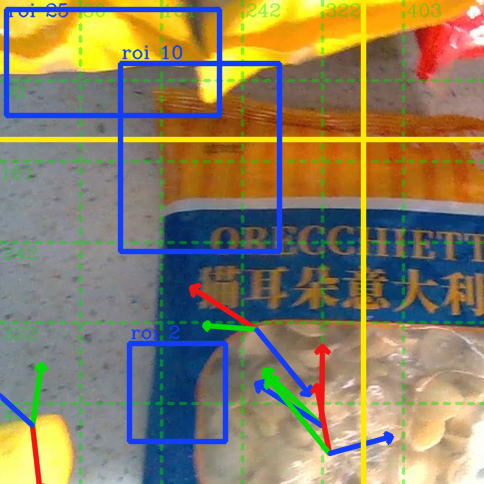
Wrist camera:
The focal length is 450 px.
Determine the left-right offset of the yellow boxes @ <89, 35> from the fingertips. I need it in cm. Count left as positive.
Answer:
6.6
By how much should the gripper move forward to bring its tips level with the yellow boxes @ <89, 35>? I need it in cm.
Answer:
9.4
